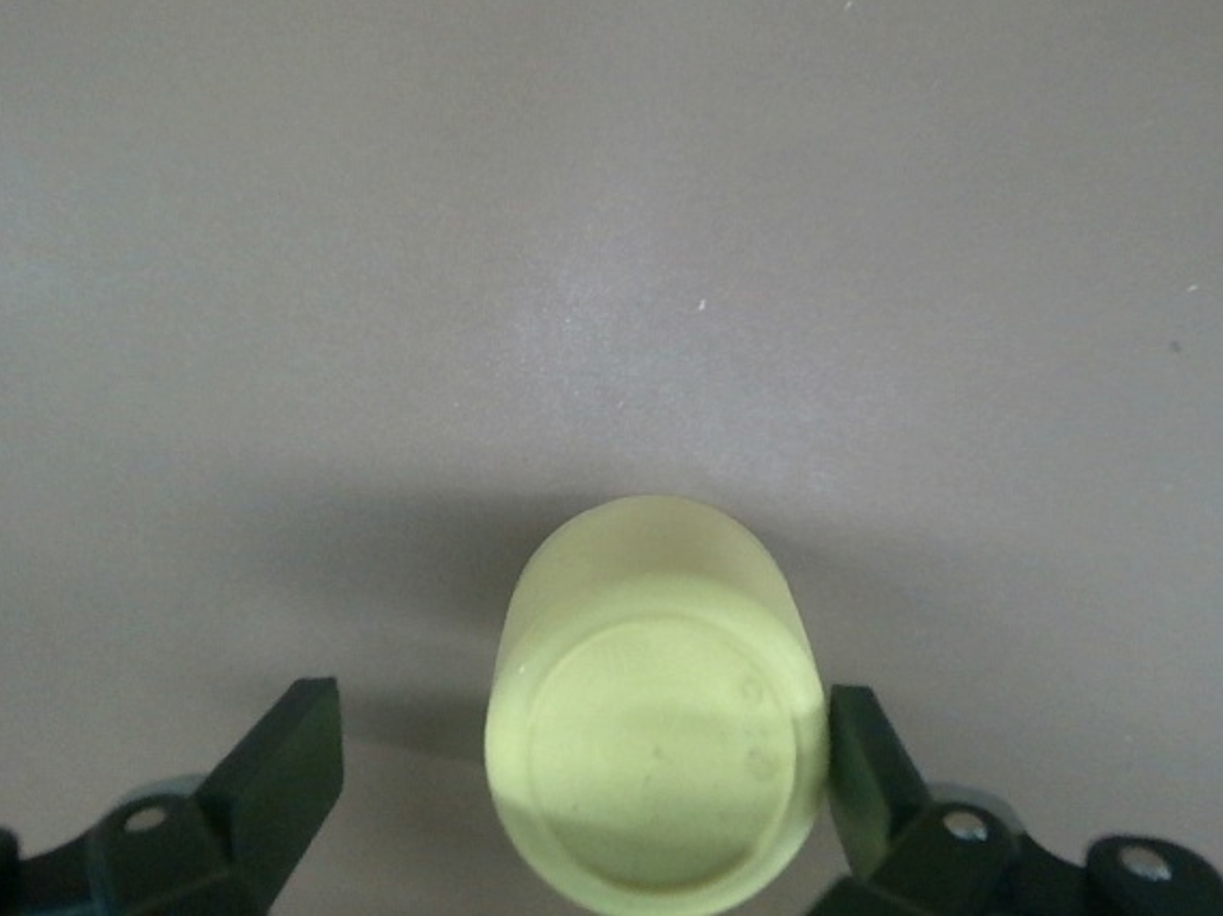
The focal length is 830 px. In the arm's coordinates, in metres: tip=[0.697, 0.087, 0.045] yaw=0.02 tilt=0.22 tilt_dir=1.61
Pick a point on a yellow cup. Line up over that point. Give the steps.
Yellow cup: at (655, 721)
Spot straight below the gripper: (592, 706)
Offset right in the picture ≈ 0.012 m
Offset up in the picture ≈ 0.006 m
Picture right, in the arm's axes = (cos(yaw), sin(yaw)) = (cos(0.02), sin(0.02)) = (1.000, 0.020)
Picture up, in the arm's axes = (-sin(yaw), cos(yaw)) = (-0.020, 1.000)
Move = offset right × picture right + offset up × picture up = 0.012 × (1.000, 0.020) + 0.006 × (-0.020, 1.000) = (0.012, 0.006) m
New position = tip + move = (0.697, 0.087) + (0.012, 0.006) = (0.709, 0.093) m
Length of the move = √(0.012² + 0.006²) = 0.013 m
Lined up before moving (within 0.02 m)? 0.013 < 0.02, so yes
